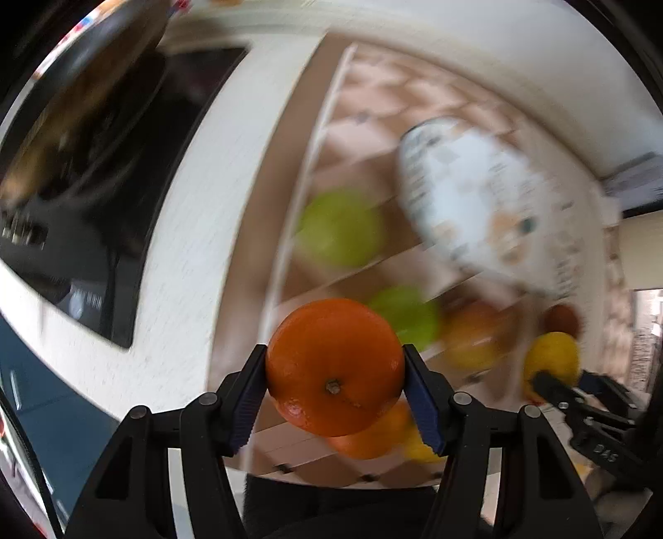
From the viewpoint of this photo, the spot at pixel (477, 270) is 21.0 cm away.
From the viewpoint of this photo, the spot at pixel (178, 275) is 18.4 cm away.
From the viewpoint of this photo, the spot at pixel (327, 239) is 17.0 cm away.
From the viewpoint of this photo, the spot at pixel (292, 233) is 19.5 cm away.
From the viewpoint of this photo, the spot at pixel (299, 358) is 9.6 cm away.
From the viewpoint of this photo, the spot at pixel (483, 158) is 21.1 cm away.
